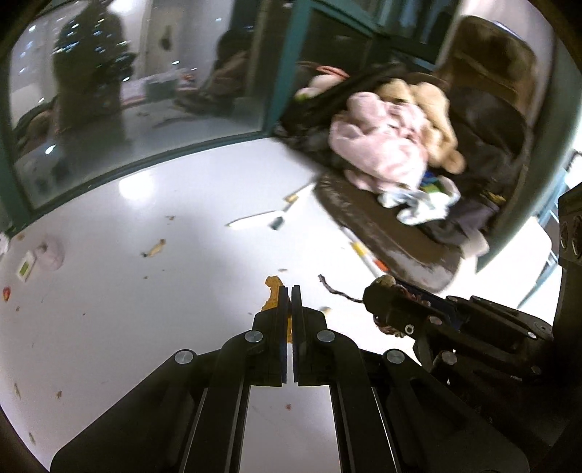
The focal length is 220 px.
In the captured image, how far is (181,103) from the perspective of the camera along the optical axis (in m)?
0.450

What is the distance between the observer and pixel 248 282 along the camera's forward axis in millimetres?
339

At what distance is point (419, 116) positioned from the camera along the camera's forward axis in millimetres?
428

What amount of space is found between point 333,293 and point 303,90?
628 millimetres

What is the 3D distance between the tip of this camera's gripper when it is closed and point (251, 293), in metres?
0.211

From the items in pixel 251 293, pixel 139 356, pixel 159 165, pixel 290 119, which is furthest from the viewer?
pixel 290 119

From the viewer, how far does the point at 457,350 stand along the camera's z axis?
0.200 feet

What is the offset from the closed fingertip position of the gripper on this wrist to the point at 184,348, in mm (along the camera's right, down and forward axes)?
(-138, 113, 116)

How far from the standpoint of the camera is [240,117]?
0.611 metres

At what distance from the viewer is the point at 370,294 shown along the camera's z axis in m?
0.118

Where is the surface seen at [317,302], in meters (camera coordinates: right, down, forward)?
(0.043, 0.104, 0.339)

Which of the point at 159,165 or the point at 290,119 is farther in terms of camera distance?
the point at 290,119

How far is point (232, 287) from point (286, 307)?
244 mm

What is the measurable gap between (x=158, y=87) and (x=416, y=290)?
23.74 inches

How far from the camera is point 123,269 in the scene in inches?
11.58

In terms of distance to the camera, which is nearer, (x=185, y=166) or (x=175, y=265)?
(x=175, y=265)

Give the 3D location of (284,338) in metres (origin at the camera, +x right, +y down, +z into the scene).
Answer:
(-0.002, 0.040, 0.082)

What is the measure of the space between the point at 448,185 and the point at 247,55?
638mm

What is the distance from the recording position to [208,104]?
50.8 cm

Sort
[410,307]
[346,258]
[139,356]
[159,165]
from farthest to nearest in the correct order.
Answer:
1. [159,165]
2. [346,258]
3. [139,356]
4. [410,307]

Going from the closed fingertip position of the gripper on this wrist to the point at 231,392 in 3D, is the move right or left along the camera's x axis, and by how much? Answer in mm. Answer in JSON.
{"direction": "left", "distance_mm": 17}

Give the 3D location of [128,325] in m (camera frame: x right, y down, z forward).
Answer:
(-0.228, 0.126, 0.240)

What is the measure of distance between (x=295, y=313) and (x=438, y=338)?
65 millimetres

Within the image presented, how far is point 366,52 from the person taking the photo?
27.43 inches

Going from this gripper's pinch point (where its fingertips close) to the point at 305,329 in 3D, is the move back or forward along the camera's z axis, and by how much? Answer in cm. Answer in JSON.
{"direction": "back", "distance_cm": 4.4}

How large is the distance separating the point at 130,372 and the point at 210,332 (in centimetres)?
13.5

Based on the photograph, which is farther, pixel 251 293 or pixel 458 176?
pixel 458 176
